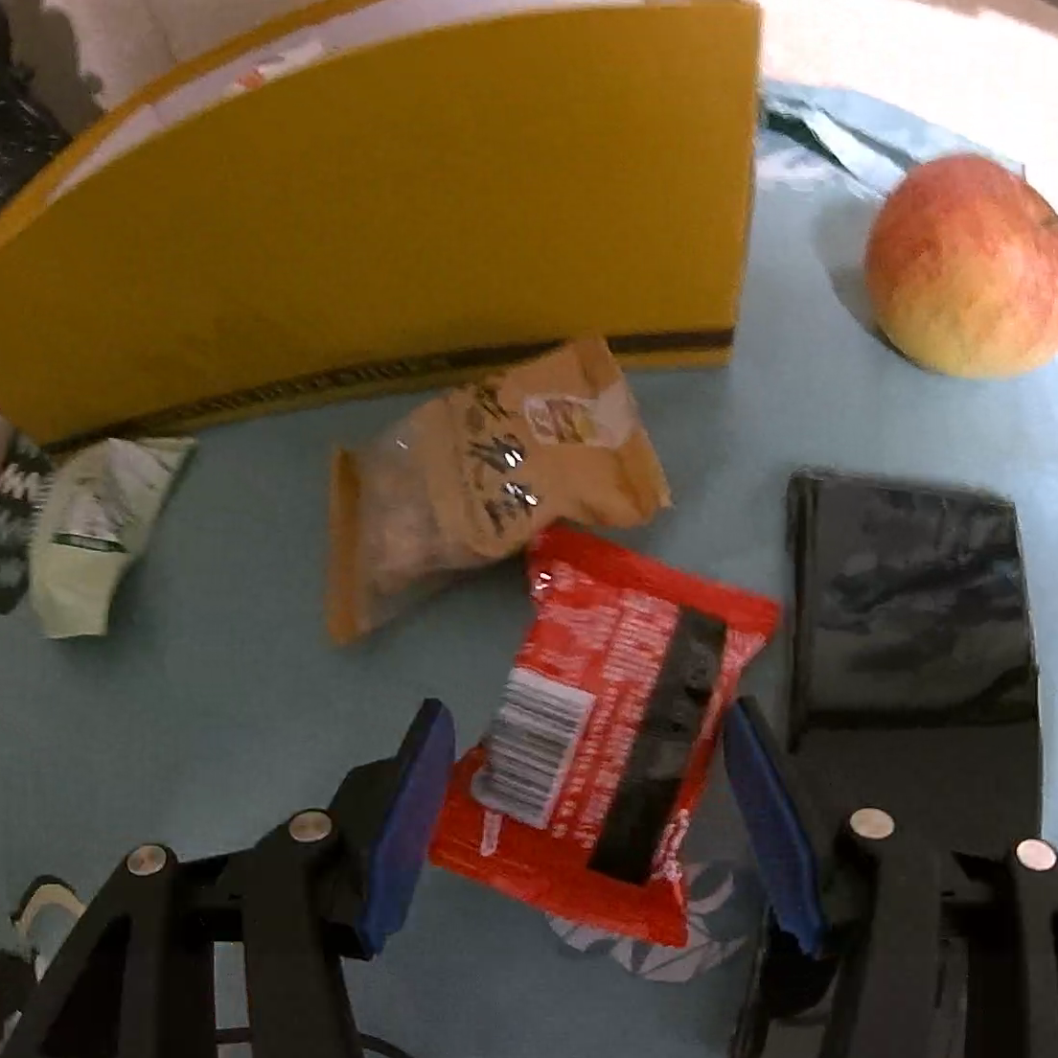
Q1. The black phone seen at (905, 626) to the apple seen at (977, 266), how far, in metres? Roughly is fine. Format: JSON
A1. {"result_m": 0.11}

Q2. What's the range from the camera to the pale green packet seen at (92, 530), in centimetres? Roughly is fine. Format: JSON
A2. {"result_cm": 15}

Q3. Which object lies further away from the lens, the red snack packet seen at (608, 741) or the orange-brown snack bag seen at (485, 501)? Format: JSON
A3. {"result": "orange-brown snack bag"}

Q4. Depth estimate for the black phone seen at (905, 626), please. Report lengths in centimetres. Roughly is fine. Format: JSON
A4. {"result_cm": 13}

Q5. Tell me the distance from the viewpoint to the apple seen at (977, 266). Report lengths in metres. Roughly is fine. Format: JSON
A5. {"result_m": 0.13}

